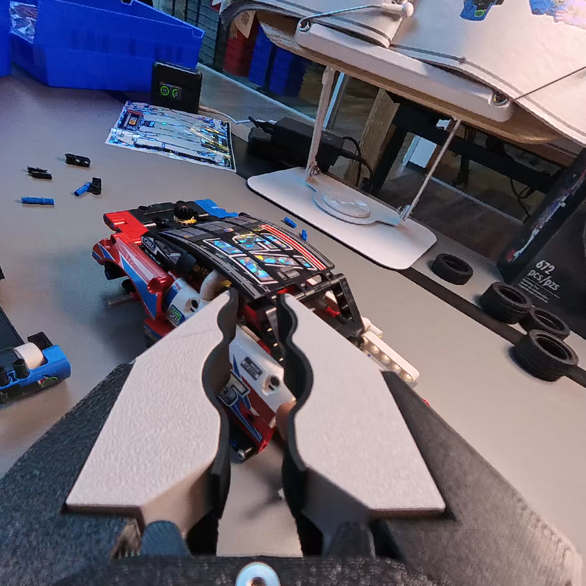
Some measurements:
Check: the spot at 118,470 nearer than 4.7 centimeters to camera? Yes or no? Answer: No.
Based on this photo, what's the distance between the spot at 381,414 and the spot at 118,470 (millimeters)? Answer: 55 millimeters.
